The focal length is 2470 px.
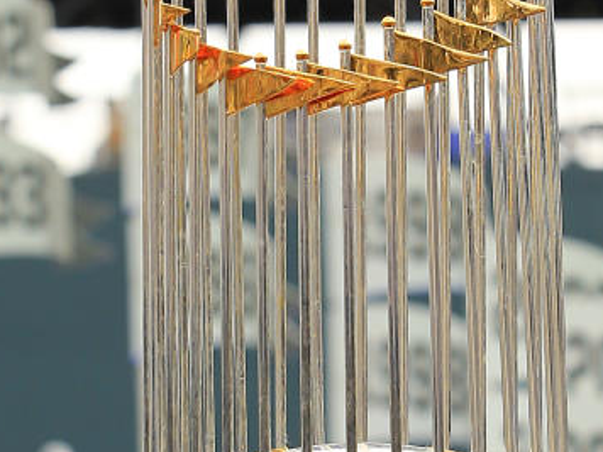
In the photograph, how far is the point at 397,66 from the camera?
108 inches

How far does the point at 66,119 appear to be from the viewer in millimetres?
13843

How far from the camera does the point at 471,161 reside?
290 centimetres

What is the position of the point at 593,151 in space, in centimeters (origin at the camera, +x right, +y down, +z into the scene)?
(170, -43, 1433)

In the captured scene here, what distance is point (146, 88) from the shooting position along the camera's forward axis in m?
2.93

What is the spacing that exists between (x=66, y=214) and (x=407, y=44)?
7002 millimetres

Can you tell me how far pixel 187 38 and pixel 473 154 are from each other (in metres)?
0.37

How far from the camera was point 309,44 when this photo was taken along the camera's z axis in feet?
9.79

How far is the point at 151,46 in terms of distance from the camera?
296 centimetres

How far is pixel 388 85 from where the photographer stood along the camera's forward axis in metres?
2.76

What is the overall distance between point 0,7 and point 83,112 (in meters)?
4.95

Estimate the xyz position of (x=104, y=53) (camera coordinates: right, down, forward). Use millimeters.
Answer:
(-1716, -1502, 21422)

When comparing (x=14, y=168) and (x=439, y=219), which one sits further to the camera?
(x=14, y=168)

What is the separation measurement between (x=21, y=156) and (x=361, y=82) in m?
6.71

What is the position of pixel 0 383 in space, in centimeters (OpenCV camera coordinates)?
(-167, 88, 1376)

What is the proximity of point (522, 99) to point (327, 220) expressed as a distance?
8.50 m

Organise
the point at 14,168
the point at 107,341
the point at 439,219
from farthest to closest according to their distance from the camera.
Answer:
the point at 107,341
the point at 14,168
the point at 439,219

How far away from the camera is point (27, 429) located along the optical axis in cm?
1365

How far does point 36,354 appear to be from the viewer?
13824 mm

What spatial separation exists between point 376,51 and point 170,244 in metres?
6.58

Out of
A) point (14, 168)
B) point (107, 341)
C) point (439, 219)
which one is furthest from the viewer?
point (107, 341)

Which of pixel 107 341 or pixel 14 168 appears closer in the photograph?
pixel 14 168
